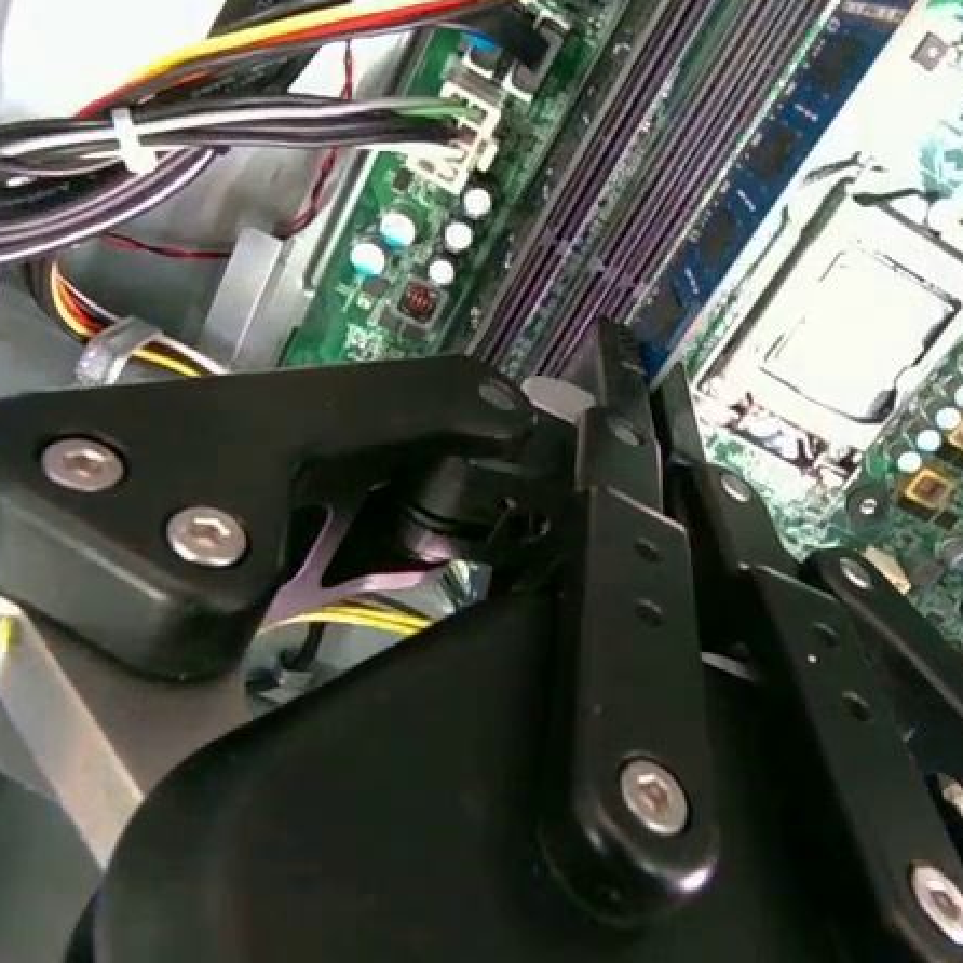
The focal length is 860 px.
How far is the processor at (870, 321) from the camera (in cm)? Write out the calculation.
Actual span ≈ 3.7 cm
Endpoints: (814, 402), (904, 273)
Span in pixels = sqrt((904 - 814)^2 + (402 - 273)^2) = 157 px
Depth = focal length * actual span / span in pixels = 860 * 3.7 / 157 = 20.3 cm
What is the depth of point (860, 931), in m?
0.07
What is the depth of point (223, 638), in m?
0.07
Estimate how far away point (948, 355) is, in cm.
21.2
